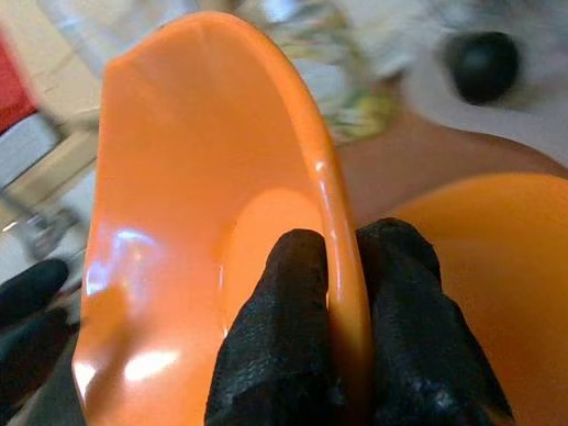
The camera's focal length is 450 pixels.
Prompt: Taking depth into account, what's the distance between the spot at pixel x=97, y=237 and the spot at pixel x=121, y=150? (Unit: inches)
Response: 1.9 inches

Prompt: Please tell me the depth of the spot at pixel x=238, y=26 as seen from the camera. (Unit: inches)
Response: 4.2 inches

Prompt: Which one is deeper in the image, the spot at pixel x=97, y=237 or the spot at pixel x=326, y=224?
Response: The spot at pixel x=97, y=237

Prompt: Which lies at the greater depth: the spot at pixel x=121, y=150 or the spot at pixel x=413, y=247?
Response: The spot at pixel x=121, y=150

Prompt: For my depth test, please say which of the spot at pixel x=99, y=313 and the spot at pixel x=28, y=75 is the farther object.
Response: The spot at pixel x=28, y=75

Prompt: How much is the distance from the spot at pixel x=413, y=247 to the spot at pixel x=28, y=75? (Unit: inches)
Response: 23.3 inches

